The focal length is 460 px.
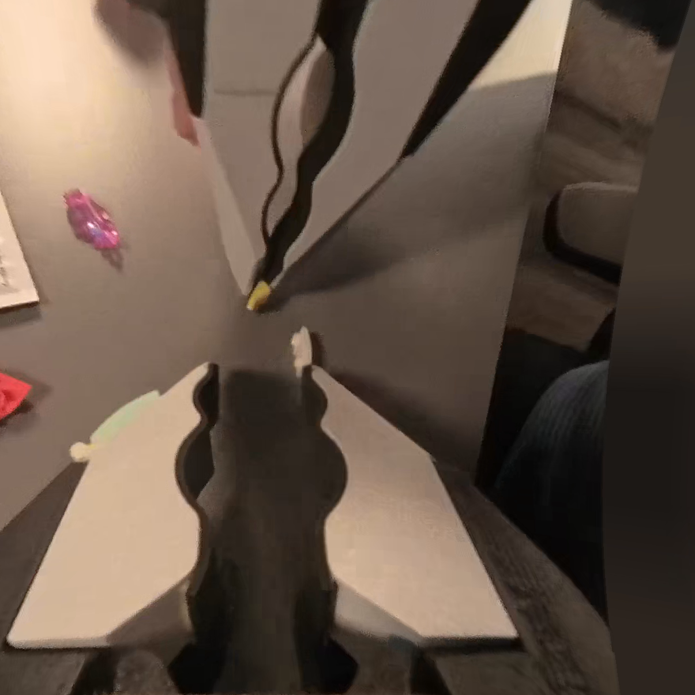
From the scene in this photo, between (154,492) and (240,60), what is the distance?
0.333 ft

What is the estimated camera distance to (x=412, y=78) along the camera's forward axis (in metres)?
0.134

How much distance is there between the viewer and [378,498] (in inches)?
3.36

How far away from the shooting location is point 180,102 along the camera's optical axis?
20.5cm

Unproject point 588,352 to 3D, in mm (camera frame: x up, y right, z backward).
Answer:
(-10, 178, -394)

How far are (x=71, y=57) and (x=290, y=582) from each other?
22.6 cm

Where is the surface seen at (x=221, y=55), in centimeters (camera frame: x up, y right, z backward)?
(6.6, -3.0, -11.6)

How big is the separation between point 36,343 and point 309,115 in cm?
12.0

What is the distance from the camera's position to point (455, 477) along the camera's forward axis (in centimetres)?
9.4

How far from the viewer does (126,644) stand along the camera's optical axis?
5.3 cm

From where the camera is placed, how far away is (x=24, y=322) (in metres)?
0.141

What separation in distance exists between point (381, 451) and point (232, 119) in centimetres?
9.2

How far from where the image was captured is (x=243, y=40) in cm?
11.6

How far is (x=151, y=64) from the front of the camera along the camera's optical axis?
0.696 ft

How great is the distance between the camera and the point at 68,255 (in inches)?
6.22

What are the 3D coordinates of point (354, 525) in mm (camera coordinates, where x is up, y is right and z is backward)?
(-31, 1, -78)

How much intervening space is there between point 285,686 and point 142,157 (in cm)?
19.8
